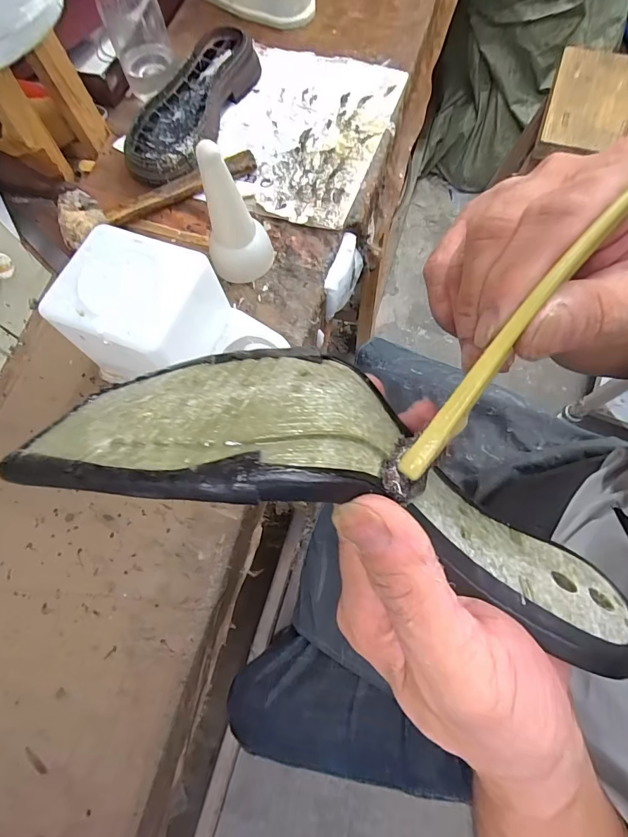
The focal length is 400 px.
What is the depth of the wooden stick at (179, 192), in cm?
48.2
